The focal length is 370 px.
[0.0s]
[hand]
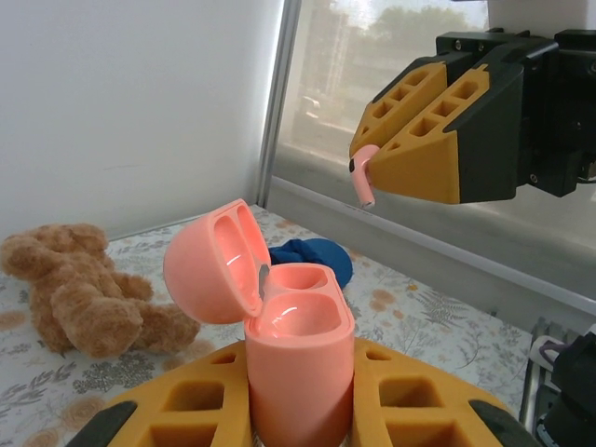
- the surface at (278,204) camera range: 110.0 centimeters
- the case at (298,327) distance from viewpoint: 7.2 centimeters
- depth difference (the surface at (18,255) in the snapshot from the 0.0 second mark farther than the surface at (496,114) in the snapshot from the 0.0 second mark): 25.9 centimeters
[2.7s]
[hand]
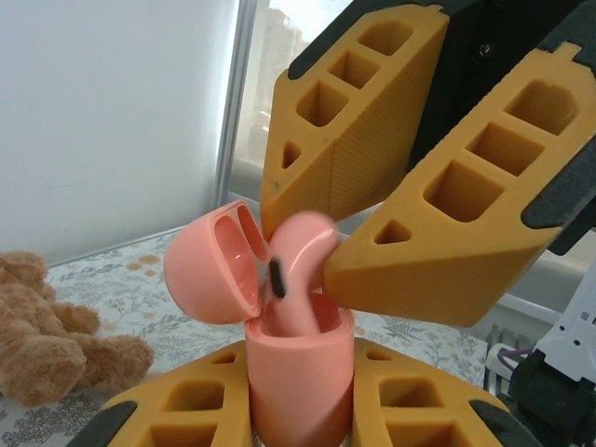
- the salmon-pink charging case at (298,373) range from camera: 6.2 centimeters
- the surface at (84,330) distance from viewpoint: 48.8 centimeters
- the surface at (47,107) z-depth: 59.9 centimeters
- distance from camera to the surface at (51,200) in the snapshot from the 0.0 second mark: 63.8 centimeters
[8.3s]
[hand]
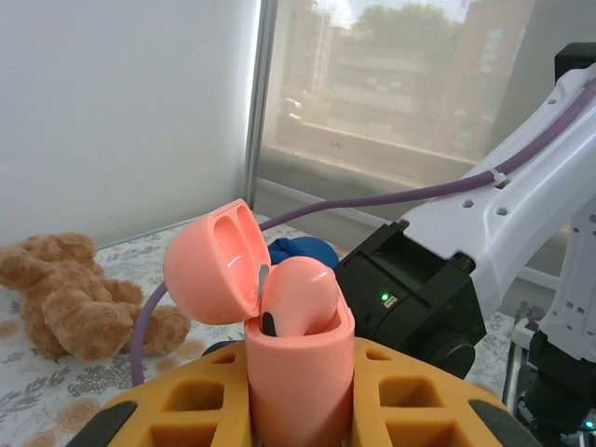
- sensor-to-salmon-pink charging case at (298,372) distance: 6.3 centimeters
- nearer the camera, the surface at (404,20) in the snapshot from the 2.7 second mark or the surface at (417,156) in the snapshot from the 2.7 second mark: the surface at (404,20) in the snapshot from the 2.7 second mark
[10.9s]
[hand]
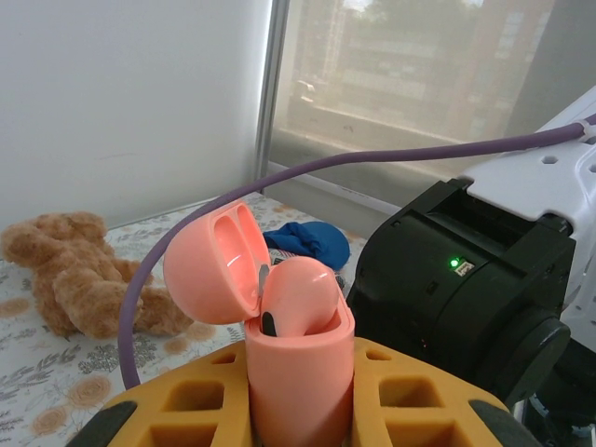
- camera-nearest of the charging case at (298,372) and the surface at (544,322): the charging case at (298,372)
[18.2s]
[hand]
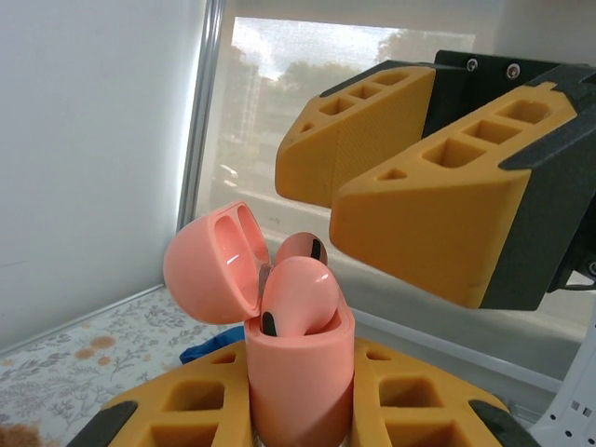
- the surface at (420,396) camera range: 7.0 centimeters
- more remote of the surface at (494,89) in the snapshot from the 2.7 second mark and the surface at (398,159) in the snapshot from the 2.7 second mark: the surface at (398,159) in the snapshot from the 2.7 second mark
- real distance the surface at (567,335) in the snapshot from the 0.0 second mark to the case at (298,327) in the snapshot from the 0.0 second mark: 83.8 centimeters
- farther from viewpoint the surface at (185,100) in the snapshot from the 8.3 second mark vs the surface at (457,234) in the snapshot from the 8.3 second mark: the surface at (185,100) in the snapshot from the 8.3 second mark
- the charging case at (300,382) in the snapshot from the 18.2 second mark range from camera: 6.2 centimeters
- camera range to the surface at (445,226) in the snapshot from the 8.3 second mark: 21.1 centimeters
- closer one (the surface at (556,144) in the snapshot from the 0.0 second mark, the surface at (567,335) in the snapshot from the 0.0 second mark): the surface at (556,144) in the snapshot from the 0.0 second mark
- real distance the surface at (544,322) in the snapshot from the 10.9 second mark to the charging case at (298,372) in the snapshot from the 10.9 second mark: 11.7 centimeters
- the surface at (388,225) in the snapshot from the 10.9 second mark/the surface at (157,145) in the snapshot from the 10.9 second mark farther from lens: the surface at (157,145) in the snapshot from the 10.9 second mark
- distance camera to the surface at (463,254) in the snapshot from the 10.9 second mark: 15.2 centimeters
